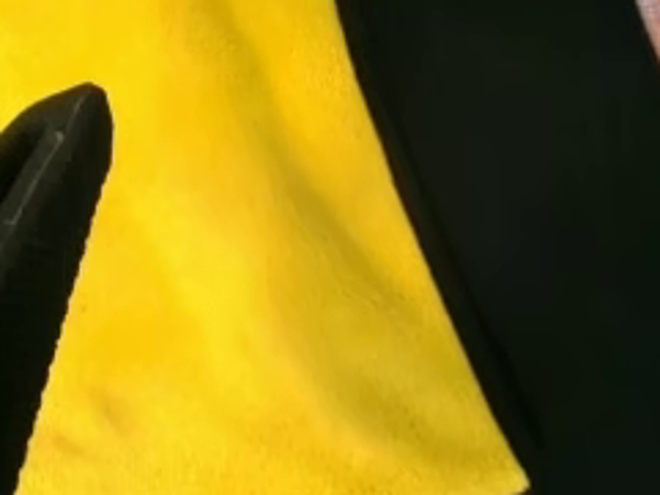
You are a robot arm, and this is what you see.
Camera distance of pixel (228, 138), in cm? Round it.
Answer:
~23 centimeters
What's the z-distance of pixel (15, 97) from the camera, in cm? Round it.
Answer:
~22 centimeters
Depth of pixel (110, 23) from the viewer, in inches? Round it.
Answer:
~9 inches
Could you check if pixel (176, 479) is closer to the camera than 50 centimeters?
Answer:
Yes
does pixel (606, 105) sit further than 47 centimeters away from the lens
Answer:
No
